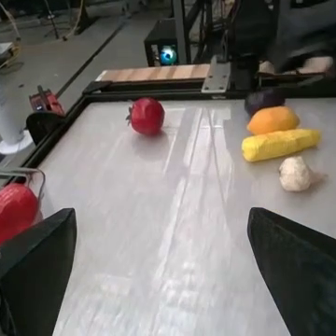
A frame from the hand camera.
Input: The garlic @ x=292, y=175: how wide?
Output: 46 millimetres
Input: camera to the garlic @ x=292, y=175 distance pls
Output: 396 millimetres
